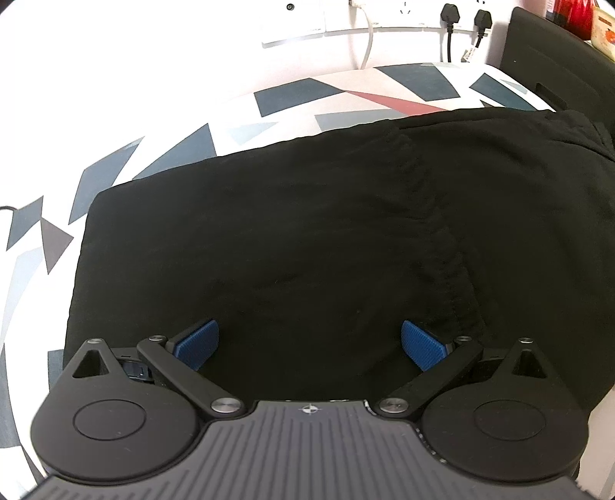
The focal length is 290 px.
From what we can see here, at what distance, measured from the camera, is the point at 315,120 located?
29.3cm

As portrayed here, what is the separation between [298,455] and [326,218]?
14.2 cm

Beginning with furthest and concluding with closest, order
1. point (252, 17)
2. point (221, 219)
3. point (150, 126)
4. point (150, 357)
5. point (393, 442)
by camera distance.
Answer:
point (150, 126)
point (252, 17)
point (221, 219)
point (150, 357)
point (393, 442)

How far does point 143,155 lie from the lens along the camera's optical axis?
0.30 meters

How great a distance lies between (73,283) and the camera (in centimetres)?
20.8

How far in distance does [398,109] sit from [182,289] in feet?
0.98

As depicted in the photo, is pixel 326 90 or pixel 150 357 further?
pixel 326 90

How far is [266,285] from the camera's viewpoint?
0.16 meters

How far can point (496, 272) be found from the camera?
0.490 ft

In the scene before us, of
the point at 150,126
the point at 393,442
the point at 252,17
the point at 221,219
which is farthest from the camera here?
the point at 150,126

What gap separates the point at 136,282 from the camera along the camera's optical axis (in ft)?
0.54

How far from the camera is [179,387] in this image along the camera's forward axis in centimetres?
6.5

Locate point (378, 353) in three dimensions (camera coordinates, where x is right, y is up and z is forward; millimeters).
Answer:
(34, -51, 134)

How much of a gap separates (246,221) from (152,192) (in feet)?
0.30

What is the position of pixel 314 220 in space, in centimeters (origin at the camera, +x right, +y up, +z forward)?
(0.2, 1.9, 17.3)

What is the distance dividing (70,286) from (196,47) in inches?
12.52

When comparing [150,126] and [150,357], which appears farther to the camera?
[150,126]

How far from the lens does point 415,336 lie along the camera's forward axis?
119 millimetres

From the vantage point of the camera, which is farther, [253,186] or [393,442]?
[253,186]

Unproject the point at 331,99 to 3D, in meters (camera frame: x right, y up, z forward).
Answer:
(0.026, 0.190, 0.319)

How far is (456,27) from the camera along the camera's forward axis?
33.2 cm

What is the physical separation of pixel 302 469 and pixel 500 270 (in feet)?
0.54

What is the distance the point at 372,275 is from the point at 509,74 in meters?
0.55
